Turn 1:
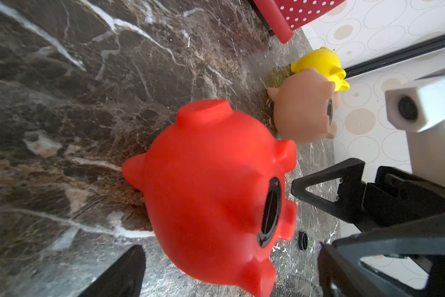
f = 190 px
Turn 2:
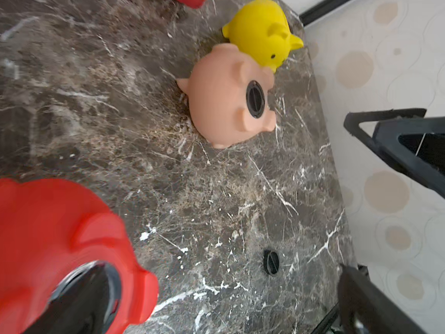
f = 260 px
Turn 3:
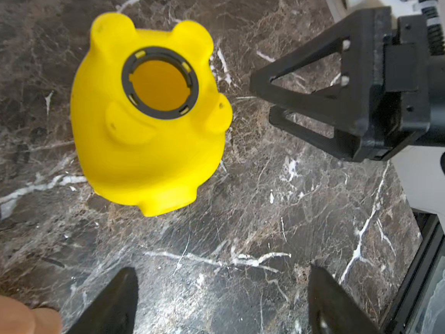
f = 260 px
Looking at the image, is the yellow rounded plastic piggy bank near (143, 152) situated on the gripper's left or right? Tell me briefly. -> Left, as far as I can tell.
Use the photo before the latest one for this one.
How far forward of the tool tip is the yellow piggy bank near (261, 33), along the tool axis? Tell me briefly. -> About 14.7 inches, forward only.
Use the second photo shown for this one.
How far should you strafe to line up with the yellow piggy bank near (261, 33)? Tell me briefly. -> 2.6 inches right, roughly.
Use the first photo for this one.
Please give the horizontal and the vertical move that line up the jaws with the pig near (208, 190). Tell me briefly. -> 0.4 inches left and 1.1 inches up.
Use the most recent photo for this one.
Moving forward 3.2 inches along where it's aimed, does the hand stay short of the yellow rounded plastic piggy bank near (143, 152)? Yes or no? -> No
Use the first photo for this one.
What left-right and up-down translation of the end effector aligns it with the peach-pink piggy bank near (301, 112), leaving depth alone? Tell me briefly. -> About 4.5 inches right and 0.1 inches up.
